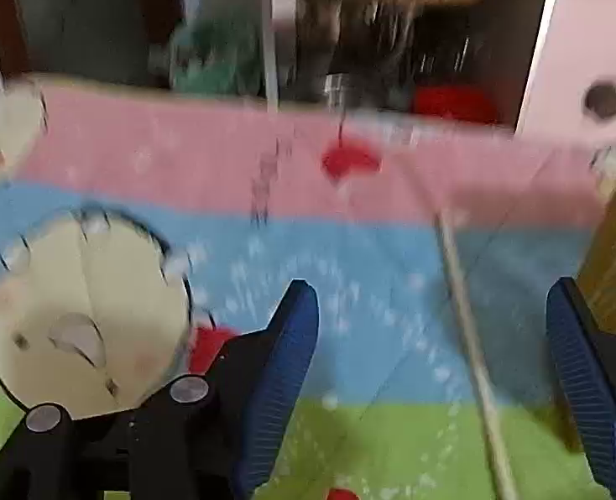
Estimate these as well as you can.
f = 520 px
Comparing how far the surface at 210,395 and the surface at 358,414 are from the camera, the farther is the surface at 358,414.
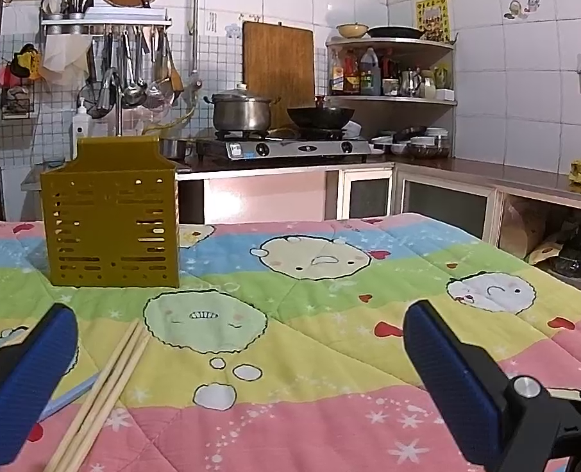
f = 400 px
Comparing how far the surface at 201,58 and the surface at 52,20 are from the camera, the farther is the surface at 201,58.
